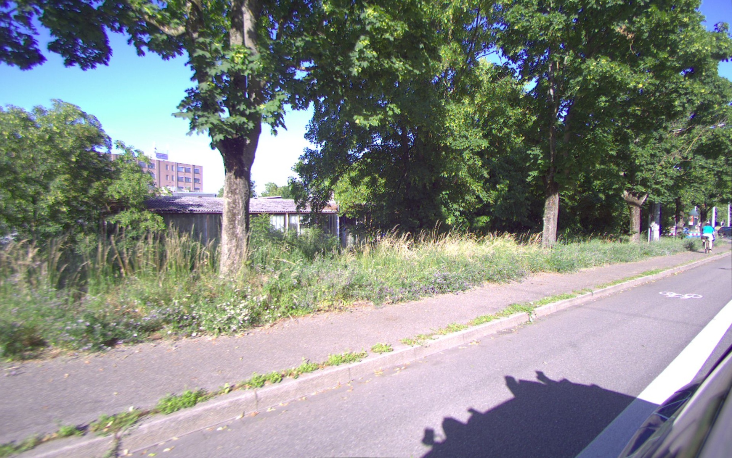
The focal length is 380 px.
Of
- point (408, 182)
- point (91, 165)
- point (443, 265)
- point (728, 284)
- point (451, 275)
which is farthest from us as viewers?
point (91, 165)

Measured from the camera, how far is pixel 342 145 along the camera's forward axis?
555 inches

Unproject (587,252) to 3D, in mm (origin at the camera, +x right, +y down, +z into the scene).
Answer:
(8497, 991, 14219)

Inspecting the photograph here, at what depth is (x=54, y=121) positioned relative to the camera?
66.0 feet

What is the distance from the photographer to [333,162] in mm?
13031

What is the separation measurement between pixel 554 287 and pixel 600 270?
13.7 ft

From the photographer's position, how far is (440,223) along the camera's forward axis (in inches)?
588

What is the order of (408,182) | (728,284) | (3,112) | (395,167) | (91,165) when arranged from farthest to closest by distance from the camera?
1. (91,165)
2. (3,112)
3. (395,167)
4. (408,182)
5. (728,284)

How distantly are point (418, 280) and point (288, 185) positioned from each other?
9.94 m

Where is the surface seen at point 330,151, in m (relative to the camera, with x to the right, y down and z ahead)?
(-1.07, -2.46, 13.32)

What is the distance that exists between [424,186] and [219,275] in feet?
35.6

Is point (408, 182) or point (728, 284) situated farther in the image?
point (408, 182)

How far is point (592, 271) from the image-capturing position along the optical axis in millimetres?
11076

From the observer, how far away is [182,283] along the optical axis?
5543mm

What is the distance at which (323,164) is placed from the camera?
13581 millimetres

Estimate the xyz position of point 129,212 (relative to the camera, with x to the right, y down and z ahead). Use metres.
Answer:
(-13.79, -0.71, 22.55)

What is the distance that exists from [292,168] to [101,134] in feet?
57.1

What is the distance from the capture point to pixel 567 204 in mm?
29658

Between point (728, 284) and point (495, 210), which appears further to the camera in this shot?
point (495, 210)

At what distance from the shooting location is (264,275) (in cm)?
608

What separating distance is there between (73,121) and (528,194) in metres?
29.9

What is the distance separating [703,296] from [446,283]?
227 inches

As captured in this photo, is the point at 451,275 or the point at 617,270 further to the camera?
the point at 617,270
